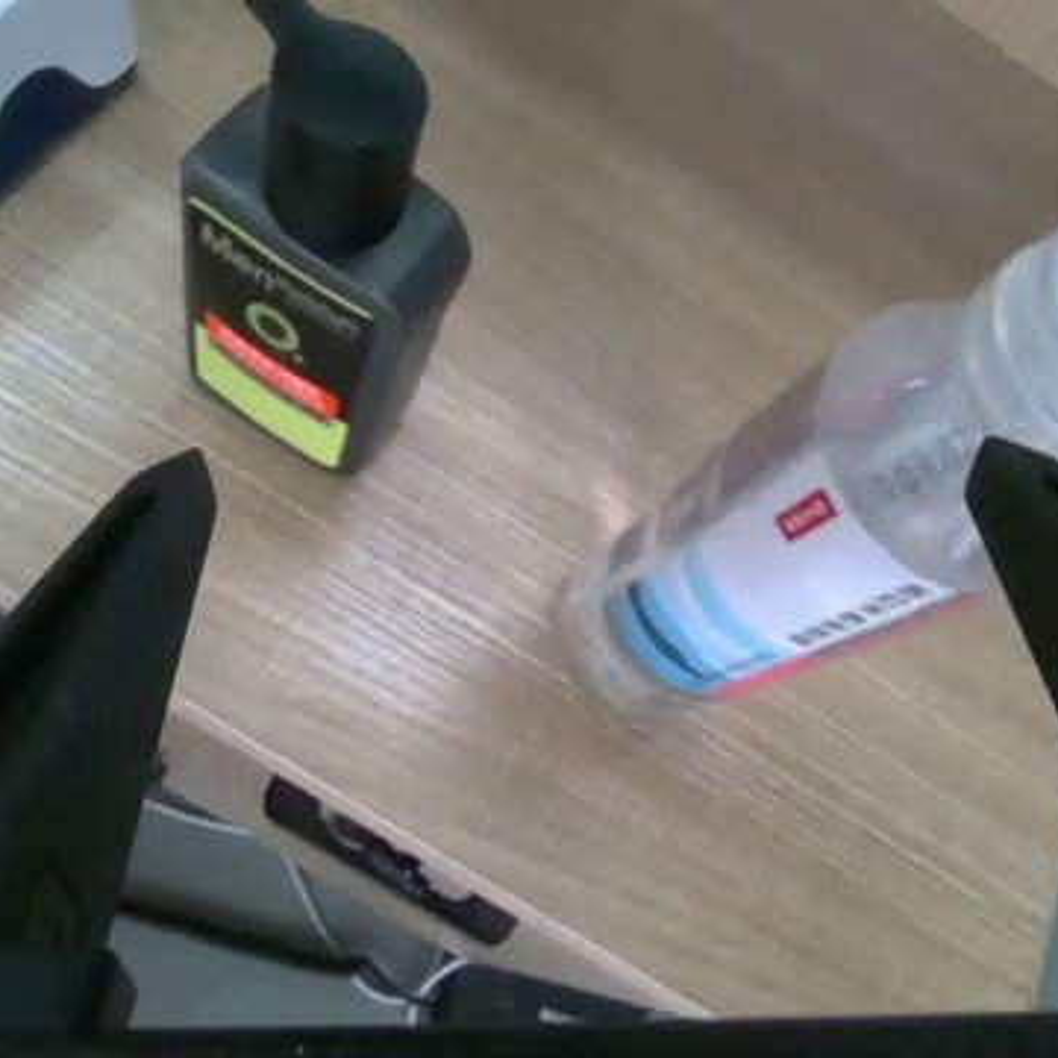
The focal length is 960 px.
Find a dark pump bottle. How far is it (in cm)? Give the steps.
Pixel: (327, 239)
Edge pixels: (182, 181), (455, 290)
Apparent span = sqrt((455 - 182)^2 + (290 - 181)^2) = 294 px
True span: about 6.8 cm
Distance = focal length * true span / apparent span = 960 * 6.8 / 294 = 22.2 cm
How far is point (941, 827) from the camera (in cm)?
33.1
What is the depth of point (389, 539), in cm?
30.9
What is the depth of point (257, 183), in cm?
21.8
